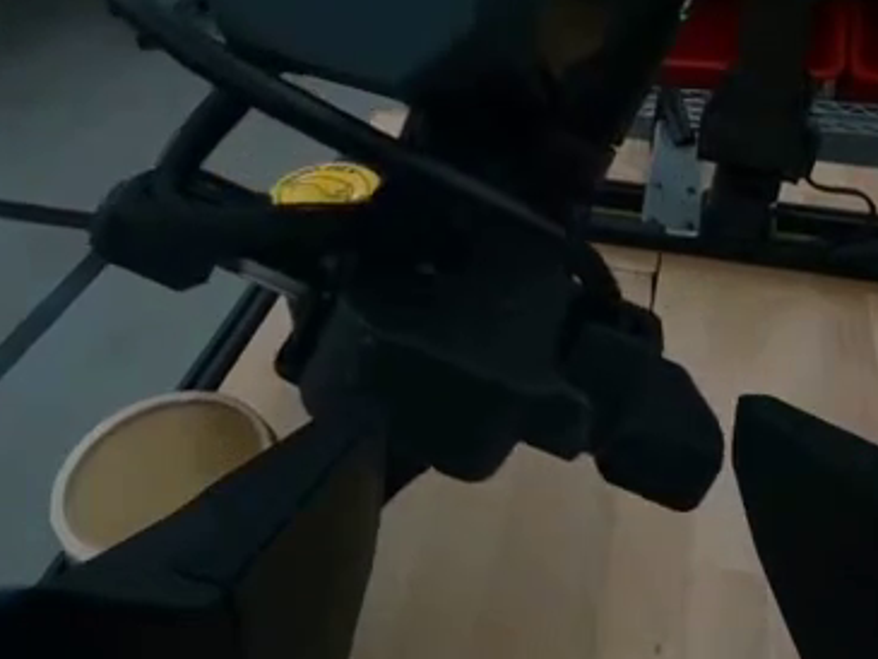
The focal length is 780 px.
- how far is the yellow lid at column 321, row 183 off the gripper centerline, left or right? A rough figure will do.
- Left by 8 cm
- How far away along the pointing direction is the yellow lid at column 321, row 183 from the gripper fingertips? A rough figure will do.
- 22 cm
